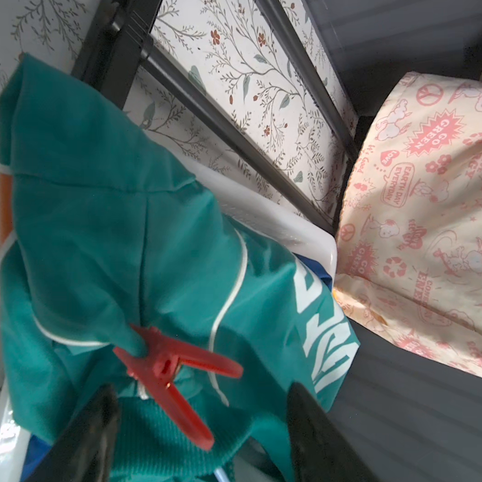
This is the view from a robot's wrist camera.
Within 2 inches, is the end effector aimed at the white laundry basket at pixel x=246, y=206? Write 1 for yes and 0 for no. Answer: 1
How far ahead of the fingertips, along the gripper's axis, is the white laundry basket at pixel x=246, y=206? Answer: The white laundry basket at pixel x=246, y=206 is 0.162 metres ahead.
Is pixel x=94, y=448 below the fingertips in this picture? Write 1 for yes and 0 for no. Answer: 1.
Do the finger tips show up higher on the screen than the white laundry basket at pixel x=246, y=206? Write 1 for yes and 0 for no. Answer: 0.
